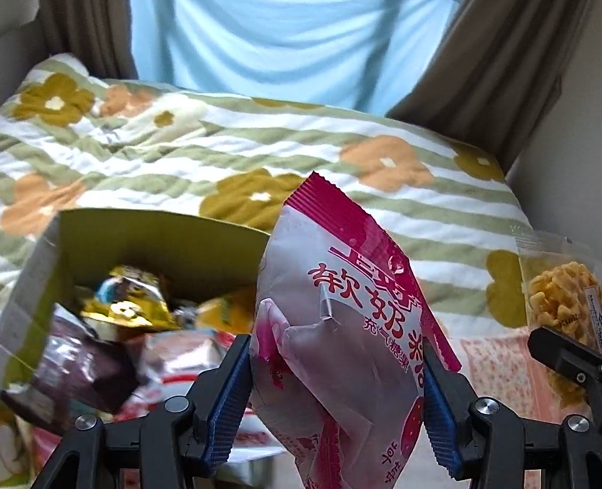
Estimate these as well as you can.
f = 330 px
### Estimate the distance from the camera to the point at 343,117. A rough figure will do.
1.12 m

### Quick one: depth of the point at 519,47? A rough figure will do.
0.89 m

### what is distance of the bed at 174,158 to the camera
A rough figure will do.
0.92 m

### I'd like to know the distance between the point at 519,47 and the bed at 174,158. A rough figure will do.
1.31 m

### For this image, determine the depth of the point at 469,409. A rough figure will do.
0.07 m

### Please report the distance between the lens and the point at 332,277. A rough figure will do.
0.09 m

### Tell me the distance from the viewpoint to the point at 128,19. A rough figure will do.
1.00 m

